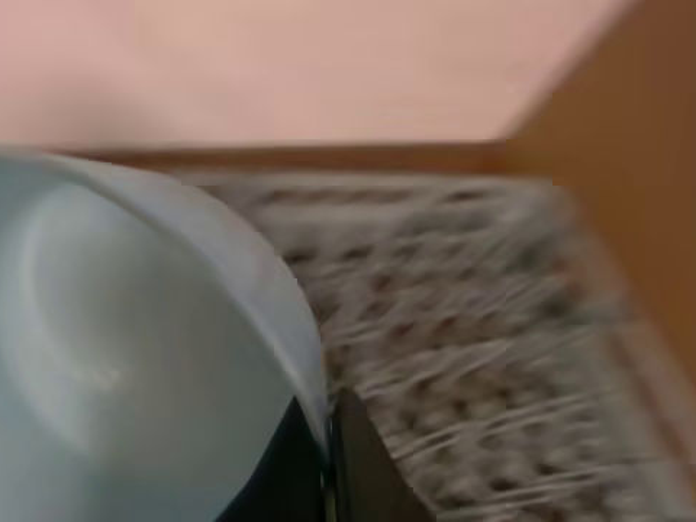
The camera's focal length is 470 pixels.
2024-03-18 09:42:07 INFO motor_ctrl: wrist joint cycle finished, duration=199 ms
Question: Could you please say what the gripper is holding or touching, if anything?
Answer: The rim of a pale blue bowl.

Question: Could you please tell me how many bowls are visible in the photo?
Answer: There is one bowl visible.

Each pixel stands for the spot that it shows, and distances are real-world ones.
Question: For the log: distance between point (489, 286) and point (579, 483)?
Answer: Looks like 19.2 cm.

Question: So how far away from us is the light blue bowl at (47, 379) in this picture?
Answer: Roughly 12.7 cm.

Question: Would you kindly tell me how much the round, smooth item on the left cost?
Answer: I can't tell its price from a photo.

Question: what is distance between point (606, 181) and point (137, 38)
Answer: 51.4 cm or so.

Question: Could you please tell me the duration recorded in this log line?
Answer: The recorded duration is 199 ms.

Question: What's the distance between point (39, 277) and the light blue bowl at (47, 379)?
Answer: approx 2.9 cm

